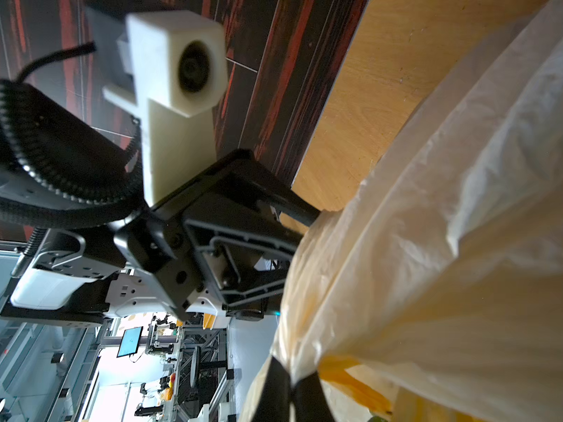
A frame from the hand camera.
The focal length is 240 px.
- what depth is the surface at column 315, row 83 at
Measure in m.
= 0.602
- what depth is the surface at column 289, row 84 at
Measure in m.
= 0.590
- what depth is the surface at column 166, row 40 at
Measure in m.
= 0.083
- what depth is the surface at column 8, row 72 at
Measure in m.
= 0.461
- what depth is the surface at column 171, row 200 at
Measure in m.
= 0.124
- what depth is the surface at column 320, row 180 at
Measure in m.
= 0.508
- At what distance from the camera does the surface at column 323, row 52 appear (m)?
= 0.567
- I'm wondering how far the surface at column 315, row 83 is from the surface at column 323, row 52. Measure in m.
= 0.065
